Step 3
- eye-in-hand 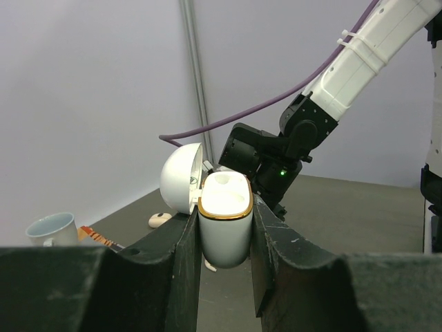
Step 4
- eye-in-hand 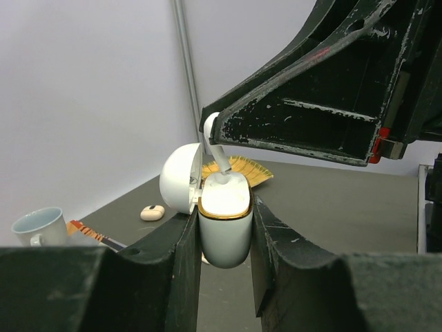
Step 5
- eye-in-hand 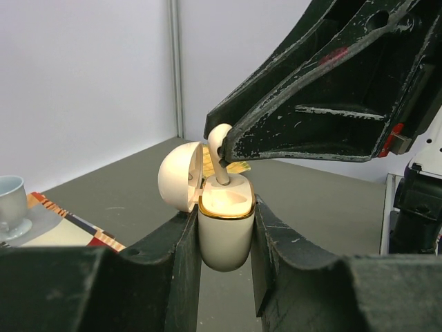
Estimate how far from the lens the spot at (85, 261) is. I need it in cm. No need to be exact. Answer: 3 centimeters
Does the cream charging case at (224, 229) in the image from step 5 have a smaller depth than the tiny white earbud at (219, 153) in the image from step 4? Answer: Yep
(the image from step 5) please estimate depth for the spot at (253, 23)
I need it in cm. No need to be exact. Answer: 78 centimeters
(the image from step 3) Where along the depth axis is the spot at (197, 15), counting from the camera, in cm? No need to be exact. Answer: 92 centimeters
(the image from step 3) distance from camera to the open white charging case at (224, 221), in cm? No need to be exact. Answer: 11 centimeters
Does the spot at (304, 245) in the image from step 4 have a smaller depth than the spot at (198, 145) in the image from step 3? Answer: Yep
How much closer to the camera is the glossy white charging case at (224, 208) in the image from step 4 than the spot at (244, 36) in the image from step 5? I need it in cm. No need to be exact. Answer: 70 centimeters
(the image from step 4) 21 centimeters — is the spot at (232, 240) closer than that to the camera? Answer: Yep
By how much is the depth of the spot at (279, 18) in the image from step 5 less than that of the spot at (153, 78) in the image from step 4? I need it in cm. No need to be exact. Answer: 13 centimeters
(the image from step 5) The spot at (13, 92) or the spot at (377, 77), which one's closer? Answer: The spot at (377, 77)
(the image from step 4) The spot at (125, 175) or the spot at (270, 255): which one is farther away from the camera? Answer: The spot at (125, 175)
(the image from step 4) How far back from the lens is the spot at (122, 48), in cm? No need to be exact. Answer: 77 centimeters
